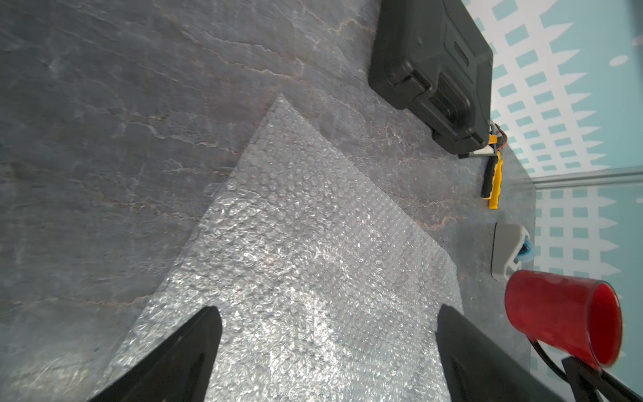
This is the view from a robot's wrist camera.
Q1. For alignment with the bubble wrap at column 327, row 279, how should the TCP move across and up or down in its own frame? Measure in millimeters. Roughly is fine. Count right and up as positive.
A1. 4, -96

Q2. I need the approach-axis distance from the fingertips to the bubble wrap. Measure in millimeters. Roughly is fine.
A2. 115

